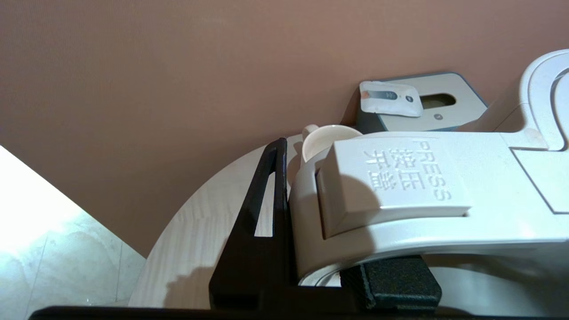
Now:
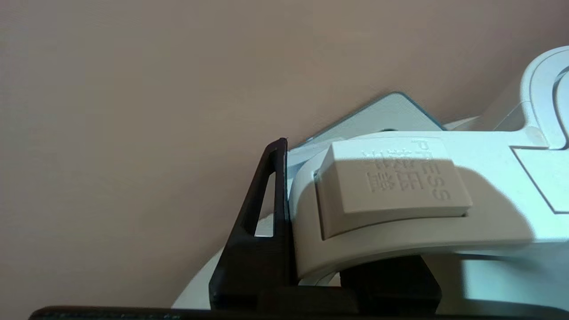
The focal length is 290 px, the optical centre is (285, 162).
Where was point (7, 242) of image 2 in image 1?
[131, 48]
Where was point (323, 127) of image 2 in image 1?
[388, 77]
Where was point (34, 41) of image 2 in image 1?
out of view
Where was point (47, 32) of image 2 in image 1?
out of view
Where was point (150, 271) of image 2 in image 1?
[196, 140]
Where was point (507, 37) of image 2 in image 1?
[521, 72]
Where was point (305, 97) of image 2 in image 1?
[397, 44]
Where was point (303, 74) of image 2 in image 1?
[409, 25]
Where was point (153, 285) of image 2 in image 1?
[187, 156]
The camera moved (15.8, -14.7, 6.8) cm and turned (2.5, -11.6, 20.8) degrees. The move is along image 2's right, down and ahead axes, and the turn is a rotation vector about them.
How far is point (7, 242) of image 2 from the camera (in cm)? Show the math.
Same point in image 1: (131, 48)
Lens distortion: small
Corrected for the turn = (131, 48) rotated by (-2.5, 11.6, -20.8) degrees = (176, 117)
Disparity in x = 176 − 7 = 169 px
Pixels from centre = 176 − 285 = -109 px
Depth = (focal length × move right − pixels from centre × move ahead) ÷ disparity = (290 × 15.8 − (-109) × 6.8) ÷ 169 = (4582 − (-741.2)) ÷ 169 = 5323.2 ÷ 169 = 31.5 cm
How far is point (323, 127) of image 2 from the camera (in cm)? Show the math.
Same point in image 1: (388, 77)
Lens distortion: small
Corrected for the turn = (388, 77) rotated by (-2.5, 11.6, -20.8) degrees = (418, 40)
Disparity in x = 418 − 323 = 95 px
Pixels from centre = 418 − 285 = 133 px
Depth = (focal length × move right − pixels from centre × move ahead) ÷ disparity = (290 × 15.8 − 133 × 6.8) ÷ 95 = (4582 − 904.4) ÷ 95 = 3677.6 ÷ 95 = 38.7 cm
